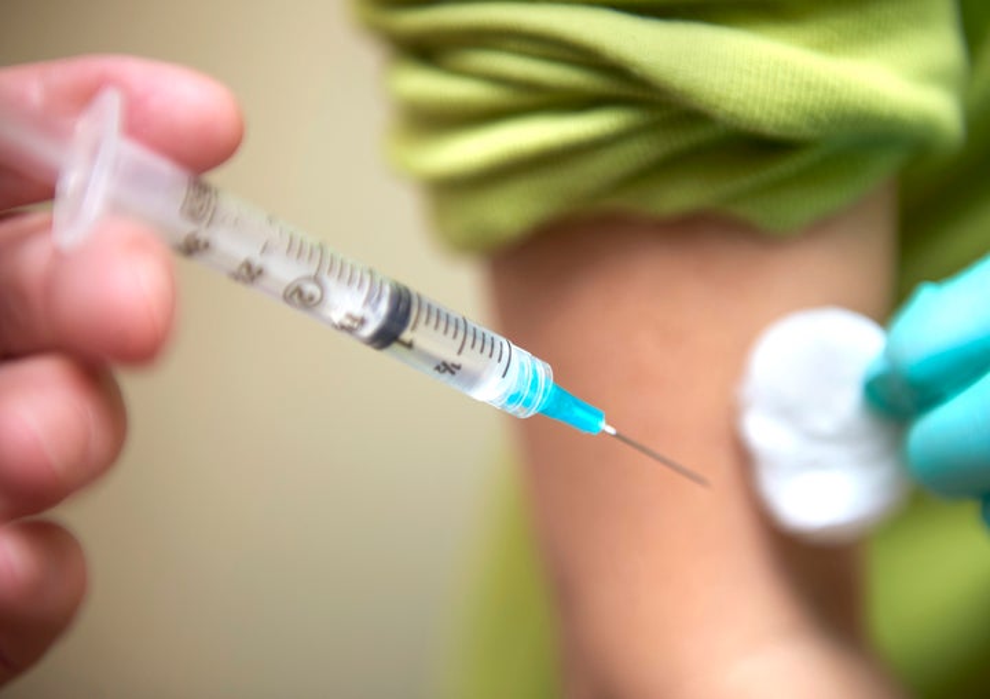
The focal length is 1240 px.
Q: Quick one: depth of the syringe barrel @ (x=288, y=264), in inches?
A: 7.3in, roughly.
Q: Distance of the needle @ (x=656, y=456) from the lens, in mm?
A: 192mm.
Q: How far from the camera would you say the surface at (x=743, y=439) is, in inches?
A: Approximately 7.5in.
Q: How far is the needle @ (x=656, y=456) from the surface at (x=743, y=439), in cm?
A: About 1.4cm, straight-line.
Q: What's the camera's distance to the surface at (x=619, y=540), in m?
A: 0.194m.
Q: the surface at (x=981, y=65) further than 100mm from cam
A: yep
